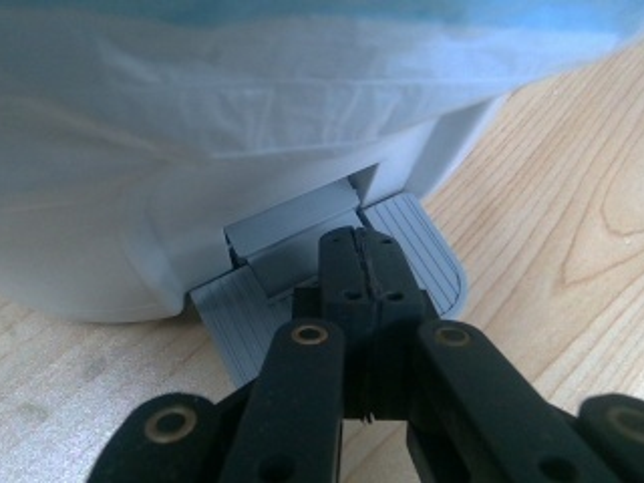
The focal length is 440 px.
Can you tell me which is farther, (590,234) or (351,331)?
(590,234)

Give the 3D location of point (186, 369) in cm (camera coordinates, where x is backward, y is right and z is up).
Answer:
(-11.1, -3.5, -3.3)

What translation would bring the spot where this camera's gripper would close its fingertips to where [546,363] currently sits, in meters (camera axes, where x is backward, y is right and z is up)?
(-0.007, 0.055, -0.026)

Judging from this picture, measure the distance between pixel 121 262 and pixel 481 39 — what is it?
6.3cm

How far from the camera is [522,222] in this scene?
0.454 feet

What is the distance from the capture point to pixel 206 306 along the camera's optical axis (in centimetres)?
9.0

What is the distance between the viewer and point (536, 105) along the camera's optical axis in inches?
6.30

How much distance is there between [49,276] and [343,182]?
0.211 ft

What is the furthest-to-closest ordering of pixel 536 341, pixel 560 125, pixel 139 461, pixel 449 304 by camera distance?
pixel 560 125, pixel 536 341, pixel 449 304, pixel 139 461

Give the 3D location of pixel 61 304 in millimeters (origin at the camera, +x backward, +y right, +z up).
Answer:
(-90, -55, -13)

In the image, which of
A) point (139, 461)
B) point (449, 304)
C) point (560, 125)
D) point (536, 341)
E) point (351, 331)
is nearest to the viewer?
point (139, 461)

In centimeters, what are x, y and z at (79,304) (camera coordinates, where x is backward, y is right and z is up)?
(-9.0, -5.1, -1.3)

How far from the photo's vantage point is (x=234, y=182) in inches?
3.13

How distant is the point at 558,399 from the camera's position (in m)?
0.12

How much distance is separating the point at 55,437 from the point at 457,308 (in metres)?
0.10

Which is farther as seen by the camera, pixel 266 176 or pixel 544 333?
pixel 544 333

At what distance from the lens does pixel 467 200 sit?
0.14 m

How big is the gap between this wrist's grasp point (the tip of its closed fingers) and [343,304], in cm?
4.0

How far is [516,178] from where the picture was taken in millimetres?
145

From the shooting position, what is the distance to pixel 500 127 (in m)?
0.15

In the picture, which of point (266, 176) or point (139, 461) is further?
point (266, 176)

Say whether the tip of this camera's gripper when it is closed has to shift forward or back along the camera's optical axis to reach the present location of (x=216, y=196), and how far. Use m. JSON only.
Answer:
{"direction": "back", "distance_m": 0.032}

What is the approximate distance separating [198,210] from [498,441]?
6.1 cm

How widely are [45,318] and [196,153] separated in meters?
0.10

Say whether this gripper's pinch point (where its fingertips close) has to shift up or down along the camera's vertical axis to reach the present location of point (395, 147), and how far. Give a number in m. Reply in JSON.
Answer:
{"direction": "up", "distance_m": 0.029}

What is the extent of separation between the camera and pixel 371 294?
0.255ft
